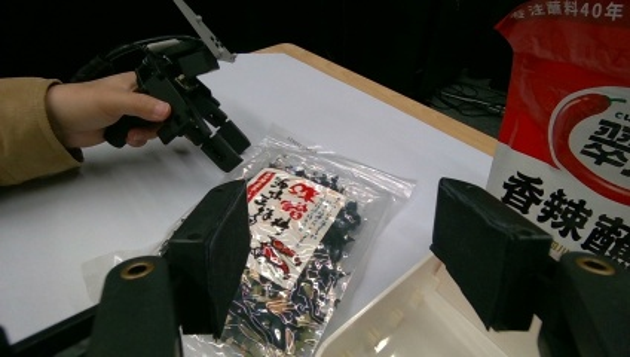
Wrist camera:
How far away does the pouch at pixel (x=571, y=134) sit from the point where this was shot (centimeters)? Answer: 18.9 cm
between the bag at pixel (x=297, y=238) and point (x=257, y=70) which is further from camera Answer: Point (x=257, y=70)
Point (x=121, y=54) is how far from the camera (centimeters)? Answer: 33.0 cm
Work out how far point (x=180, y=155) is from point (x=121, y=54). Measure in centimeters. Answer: 12.7 cm
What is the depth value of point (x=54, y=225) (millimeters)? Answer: 319 mm
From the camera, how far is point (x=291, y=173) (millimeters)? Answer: 357 mm
